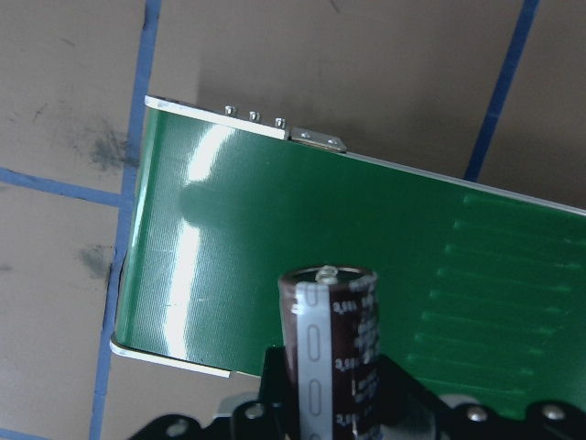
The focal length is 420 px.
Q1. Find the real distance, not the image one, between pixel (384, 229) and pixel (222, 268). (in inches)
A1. 3.9 in.

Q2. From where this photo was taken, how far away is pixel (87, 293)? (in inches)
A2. 13.4 in.

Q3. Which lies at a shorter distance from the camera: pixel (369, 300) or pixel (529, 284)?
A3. Pixel (369, 300).

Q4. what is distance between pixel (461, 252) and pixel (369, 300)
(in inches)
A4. 5.9 in.

